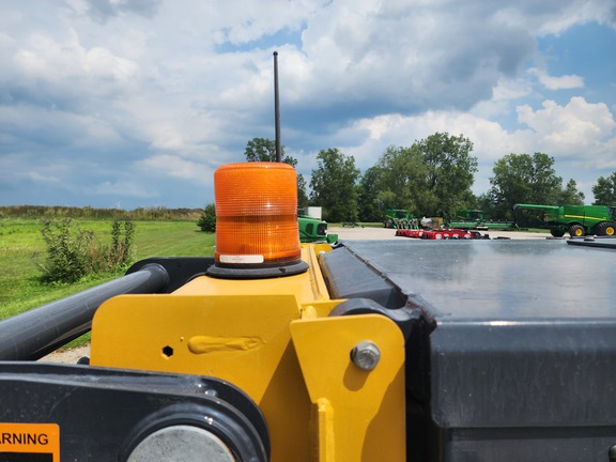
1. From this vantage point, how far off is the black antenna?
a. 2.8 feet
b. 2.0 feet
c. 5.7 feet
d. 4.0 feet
c
